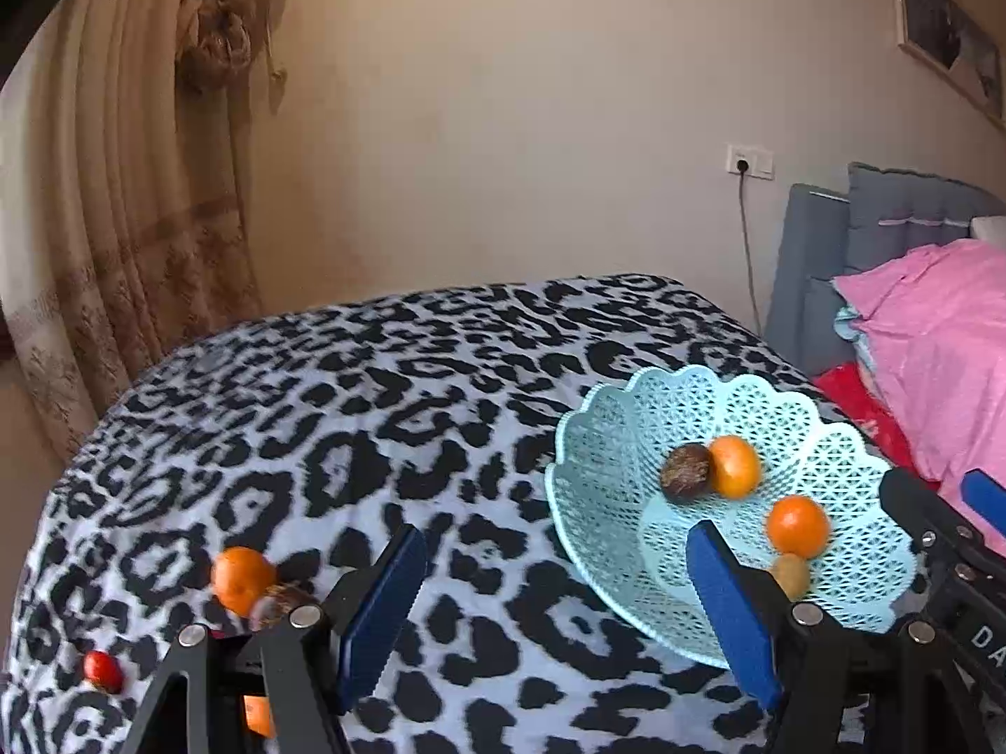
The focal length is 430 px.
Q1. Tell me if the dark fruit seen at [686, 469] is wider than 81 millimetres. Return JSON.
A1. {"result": false}

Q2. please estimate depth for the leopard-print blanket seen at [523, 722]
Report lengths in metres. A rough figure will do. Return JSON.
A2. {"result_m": 0.16}

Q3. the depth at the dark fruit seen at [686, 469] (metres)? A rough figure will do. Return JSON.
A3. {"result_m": 0.25}

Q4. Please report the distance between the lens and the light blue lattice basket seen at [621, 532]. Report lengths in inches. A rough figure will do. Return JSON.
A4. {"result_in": 9}

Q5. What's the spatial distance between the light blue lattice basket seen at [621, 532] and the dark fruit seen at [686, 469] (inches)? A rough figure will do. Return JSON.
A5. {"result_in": 2}

